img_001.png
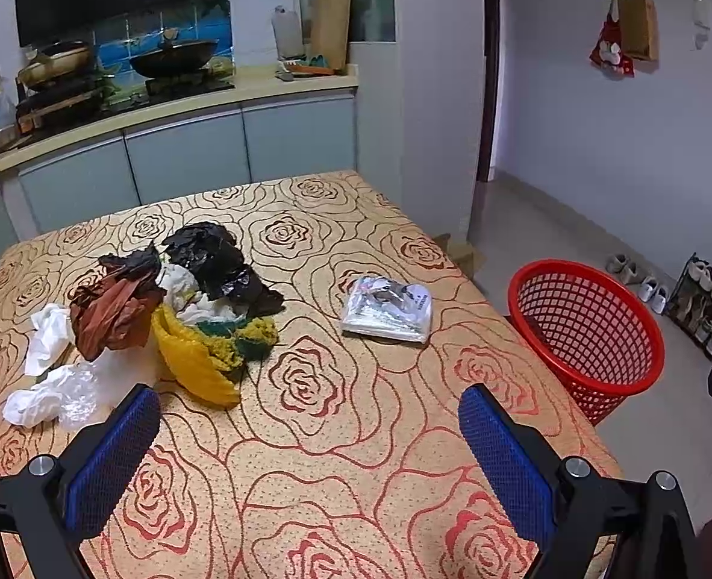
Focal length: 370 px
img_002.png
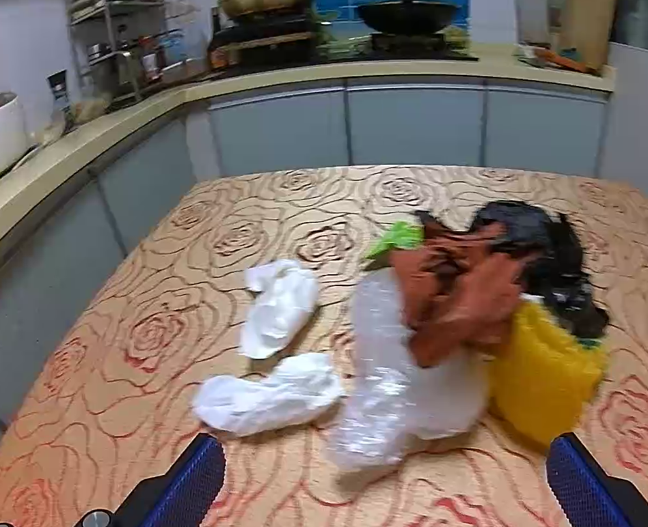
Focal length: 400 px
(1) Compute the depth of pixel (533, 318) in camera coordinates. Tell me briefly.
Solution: Looks like 16.1 cm.
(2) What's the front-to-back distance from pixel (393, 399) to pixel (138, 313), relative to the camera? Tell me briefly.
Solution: Pixel (138, 313) is 16.6 cm farther back.
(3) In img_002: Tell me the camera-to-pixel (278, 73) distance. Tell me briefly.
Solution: It's about 95.5 cm away.
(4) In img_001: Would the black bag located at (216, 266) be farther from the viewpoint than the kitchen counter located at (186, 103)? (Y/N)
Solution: N.
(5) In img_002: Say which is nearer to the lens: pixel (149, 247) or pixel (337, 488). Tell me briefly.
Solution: Pretty sure it's pixel (337, 488).
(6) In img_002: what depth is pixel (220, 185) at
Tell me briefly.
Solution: About 56.7 cm from the camera.
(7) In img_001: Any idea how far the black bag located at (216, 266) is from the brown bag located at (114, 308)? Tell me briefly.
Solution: About 11.7 cm.
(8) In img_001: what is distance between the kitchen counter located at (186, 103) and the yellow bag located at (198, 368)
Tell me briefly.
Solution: I get 97.0 cm.
